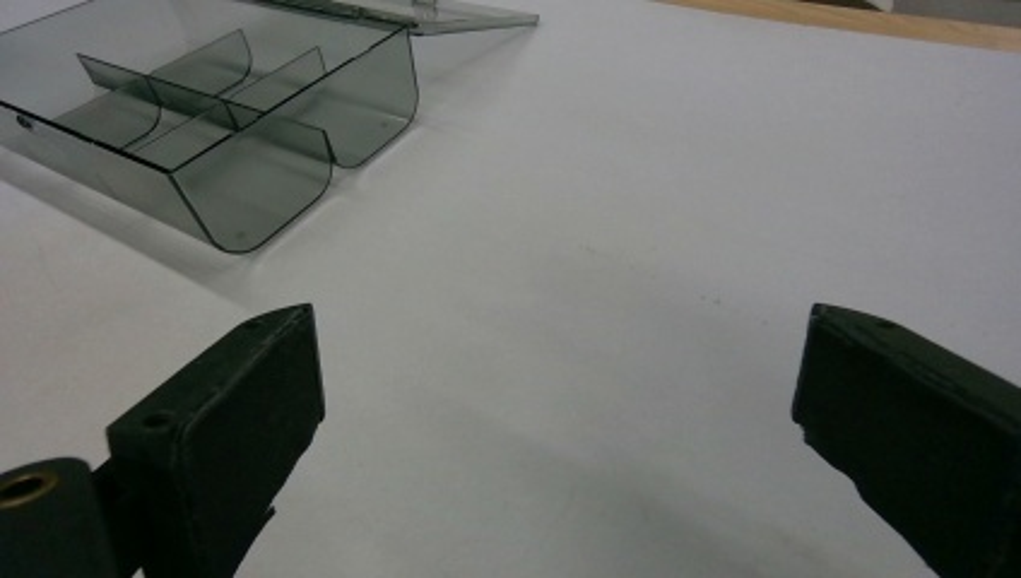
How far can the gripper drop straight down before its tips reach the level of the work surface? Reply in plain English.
The tool tip's height over the work surface is 4.3 cm.
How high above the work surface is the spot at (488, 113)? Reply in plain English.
Measured up from the work surface, the spot at (488, 113) is at 0.0 cm.
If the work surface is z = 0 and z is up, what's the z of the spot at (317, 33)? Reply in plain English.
Relative to the work surface, the height of the spot at (317, 33) is 3.2 cm.
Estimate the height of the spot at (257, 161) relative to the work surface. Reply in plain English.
Relative to the work surface, the height of the spot at (257, 161) is 3.2 cm.
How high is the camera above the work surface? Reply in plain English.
The lens's height over the work surface is 13.2 cm.
